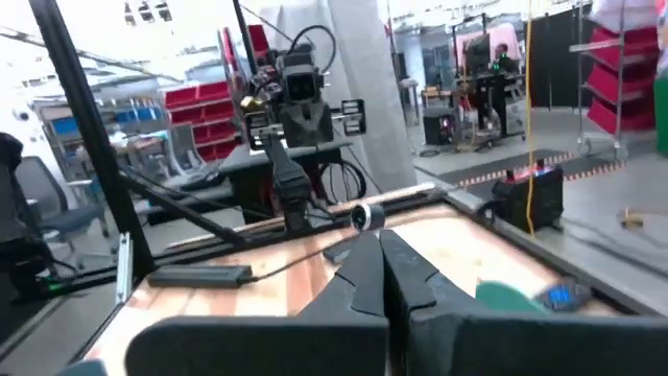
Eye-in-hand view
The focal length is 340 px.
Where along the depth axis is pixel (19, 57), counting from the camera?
376.5 cm.

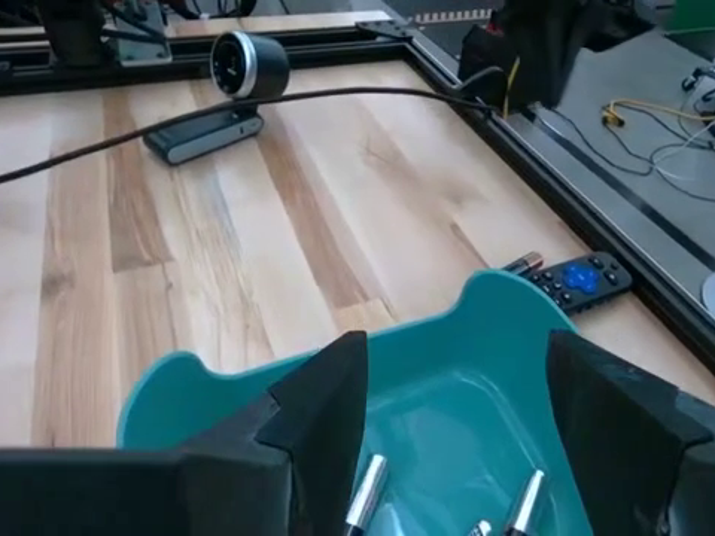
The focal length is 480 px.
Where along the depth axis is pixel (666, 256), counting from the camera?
174.6 cm.

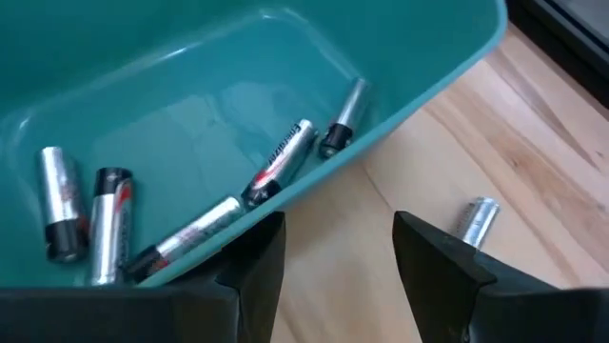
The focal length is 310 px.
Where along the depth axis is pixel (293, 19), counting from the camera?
20.0 cm.

